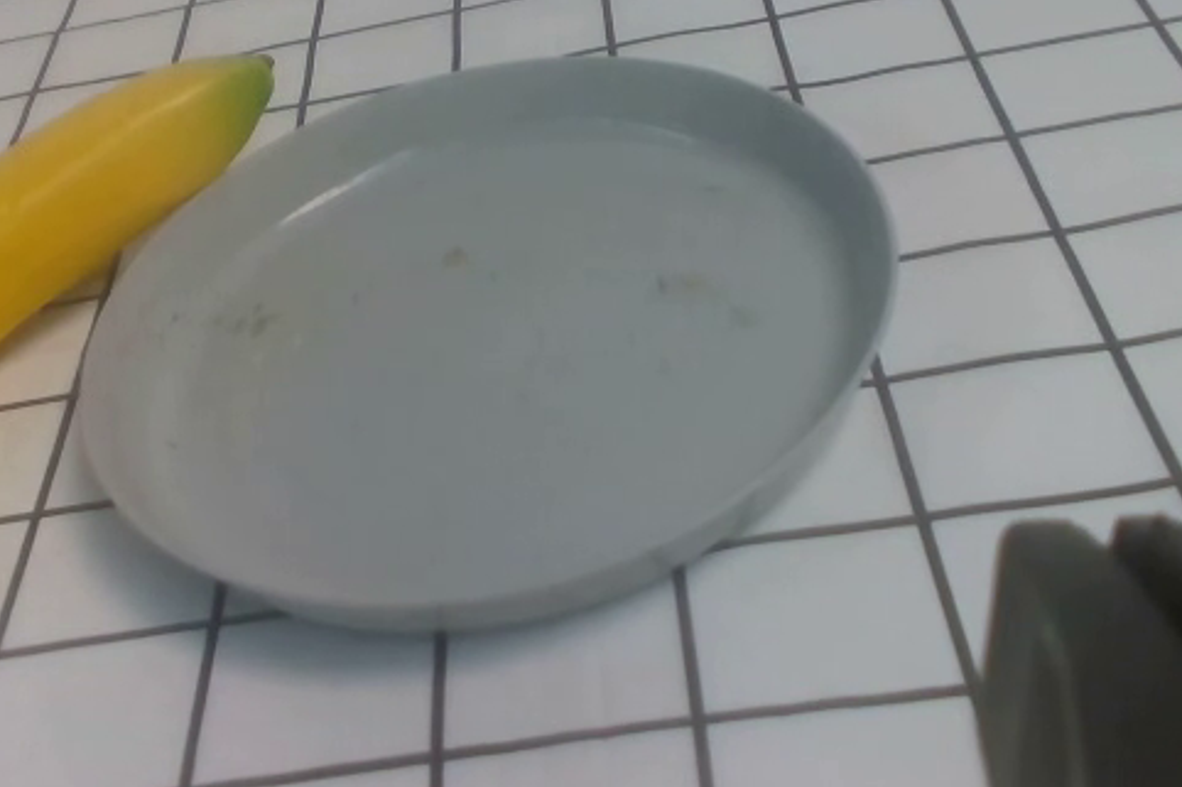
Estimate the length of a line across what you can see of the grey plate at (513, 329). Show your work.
Actual size ≈ 17.8 cm
Opposite edges: (86, 448), (890, 247)
Apparent size = √((890 - 86)² + (448 - 247)²) = 829 px
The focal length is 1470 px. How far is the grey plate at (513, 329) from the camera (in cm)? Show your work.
Depth = focal length × actual size / apparent size = 1470 × 17.8 / 829 = 31.6 cm
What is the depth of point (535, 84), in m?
0.401
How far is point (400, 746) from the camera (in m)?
0.266
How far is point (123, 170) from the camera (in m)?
0.366
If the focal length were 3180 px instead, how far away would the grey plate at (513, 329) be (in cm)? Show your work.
Depth = focal length × actual size / apparent size = 3180 × 17.8 / 829 = 68.3 cm
